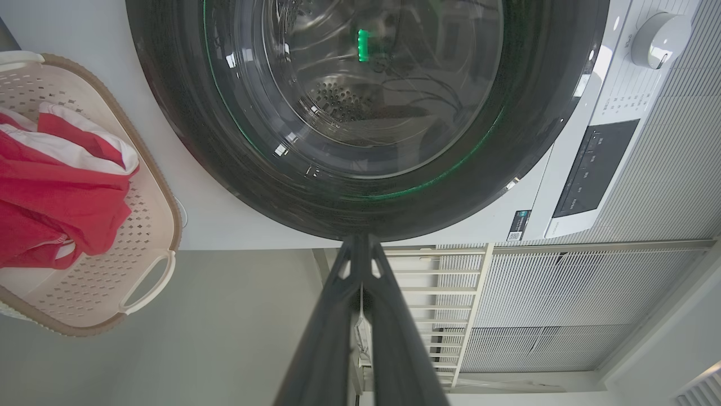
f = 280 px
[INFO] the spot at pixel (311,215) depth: 39 centimetres
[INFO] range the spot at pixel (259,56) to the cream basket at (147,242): 33 centimetres
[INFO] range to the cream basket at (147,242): 41 centimetres
